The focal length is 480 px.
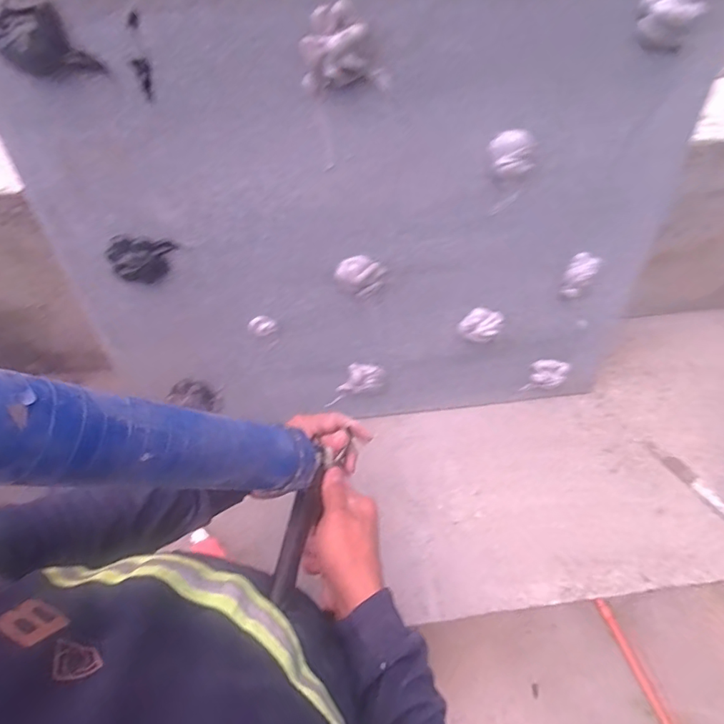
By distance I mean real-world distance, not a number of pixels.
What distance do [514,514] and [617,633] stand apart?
86.7 cm

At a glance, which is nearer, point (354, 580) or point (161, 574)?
point (161, 574)

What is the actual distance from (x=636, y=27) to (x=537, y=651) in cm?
136.1

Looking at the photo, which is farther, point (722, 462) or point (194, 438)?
point (722, 462)

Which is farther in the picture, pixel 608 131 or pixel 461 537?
pixel 461 537

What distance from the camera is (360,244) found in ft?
1.925

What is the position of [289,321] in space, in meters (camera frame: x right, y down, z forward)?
(-0.100, -0.057, 0.665)

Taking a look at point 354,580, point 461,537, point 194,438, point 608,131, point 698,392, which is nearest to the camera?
point 194,438

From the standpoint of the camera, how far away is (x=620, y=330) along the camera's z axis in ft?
2.924

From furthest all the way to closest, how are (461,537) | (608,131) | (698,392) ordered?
(698,392) → (461,537) → (608,131)

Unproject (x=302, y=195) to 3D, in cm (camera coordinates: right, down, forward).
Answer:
(-6.8, -19.1, 53.9)

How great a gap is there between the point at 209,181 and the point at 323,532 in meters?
0.382

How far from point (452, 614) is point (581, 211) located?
56.3 centimetres

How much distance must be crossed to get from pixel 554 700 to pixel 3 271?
148.1cm

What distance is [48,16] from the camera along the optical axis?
0.403 meters

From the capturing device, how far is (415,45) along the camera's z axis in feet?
1.455

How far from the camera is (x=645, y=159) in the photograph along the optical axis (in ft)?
1.802

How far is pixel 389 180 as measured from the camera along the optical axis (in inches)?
21.04

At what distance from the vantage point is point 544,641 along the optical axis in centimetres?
126.9

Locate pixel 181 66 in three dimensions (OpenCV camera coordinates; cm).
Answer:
(-17.1, -28.0, 44.4)

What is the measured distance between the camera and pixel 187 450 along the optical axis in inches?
11.88

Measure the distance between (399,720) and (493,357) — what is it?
502 mm

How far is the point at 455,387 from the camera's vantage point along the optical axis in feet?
2.573
